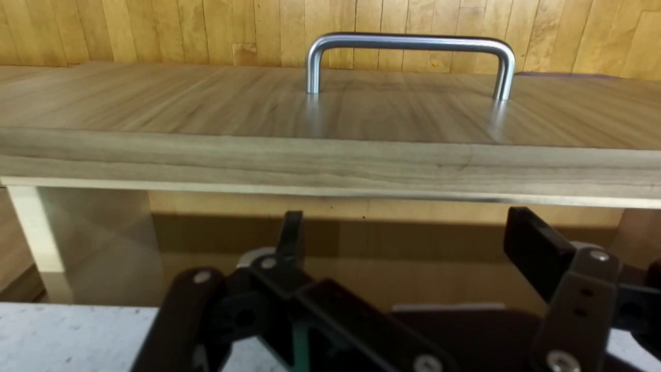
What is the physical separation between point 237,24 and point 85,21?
1.136 feet

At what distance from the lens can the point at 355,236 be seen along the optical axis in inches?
11.45

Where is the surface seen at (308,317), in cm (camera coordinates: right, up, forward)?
(-0.6, -3.1, 9.0)

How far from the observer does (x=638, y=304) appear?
0.112m

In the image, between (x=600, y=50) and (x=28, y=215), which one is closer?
(x=28, y=215)

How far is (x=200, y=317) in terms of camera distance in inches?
3.64

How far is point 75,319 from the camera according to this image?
0.156 meters

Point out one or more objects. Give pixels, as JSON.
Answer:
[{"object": "open drawer", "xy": [330, 160]}]

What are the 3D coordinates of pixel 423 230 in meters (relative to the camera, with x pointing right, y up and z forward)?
(0.069, -0.033, 0.286)

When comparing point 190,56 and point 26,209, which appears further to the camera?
point 190,56

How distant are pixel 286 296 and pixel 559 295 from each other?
2.65 inches

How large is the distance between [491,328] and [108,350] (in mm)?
135

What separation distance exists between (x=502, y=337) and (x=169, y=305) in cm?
8.2

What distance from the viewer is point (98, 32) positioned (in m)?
0.861

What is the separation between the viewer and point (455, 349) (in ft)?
0.276

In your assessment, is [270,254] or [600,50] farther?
[600,50]

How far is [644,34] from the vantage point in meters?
0.771

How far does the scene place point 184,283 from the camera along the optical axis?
0.105m
